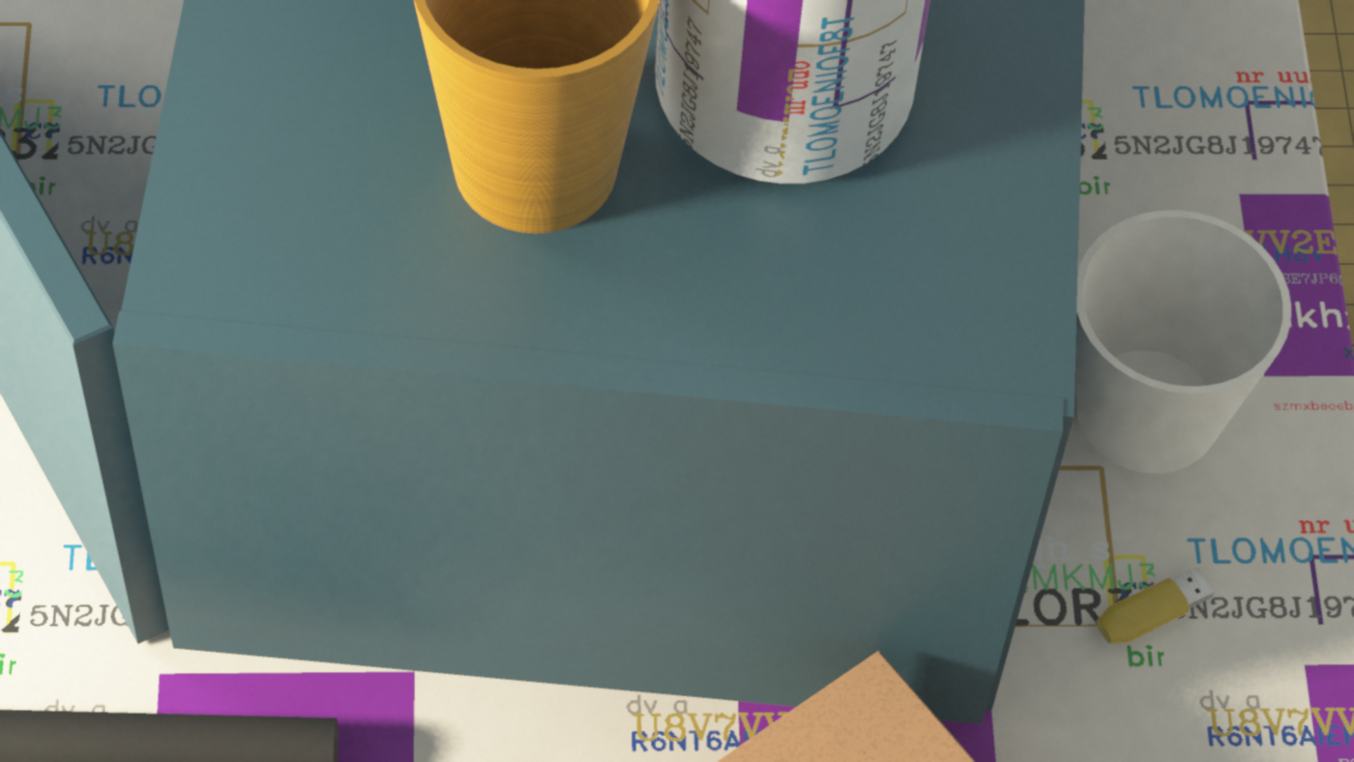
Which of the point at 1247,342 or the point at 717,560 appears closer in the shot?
the point at 717,560

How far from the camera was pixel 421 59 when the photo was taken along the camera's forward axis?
111.3 cm

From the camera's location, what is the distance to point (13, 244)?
1.075 meters

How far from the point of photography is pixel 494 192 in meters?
1.060

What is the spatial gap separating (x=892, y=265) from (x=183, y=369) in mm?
229

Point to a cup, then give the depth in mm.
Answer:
[1172,331], 1302 mm

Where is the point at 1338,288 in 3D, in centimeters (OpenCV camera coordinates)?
(26.4, -3.7, 133.6)

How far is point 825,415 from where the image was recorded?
1.051m

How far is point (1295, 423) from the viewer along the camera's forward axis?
1303mm

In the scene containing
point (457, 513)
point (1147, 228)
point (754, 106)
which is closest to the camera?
point (754, 106)

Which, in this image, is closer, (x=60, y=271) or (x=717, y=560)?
(x=60, y=271)

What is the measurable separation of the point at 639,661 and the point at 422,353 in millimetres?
203

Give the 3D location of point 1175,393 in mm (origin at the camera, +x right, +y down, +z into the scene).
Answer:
(181, 4, 1215)

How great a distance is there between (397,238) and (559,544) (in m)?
0.130

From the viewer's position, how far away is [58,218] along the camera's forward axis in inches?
52.32

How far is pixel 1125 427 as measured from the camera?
1.257m

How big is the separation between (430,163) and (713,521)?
15.2 cm

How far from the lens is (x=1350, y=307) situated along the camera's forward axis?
206.9 centimetres
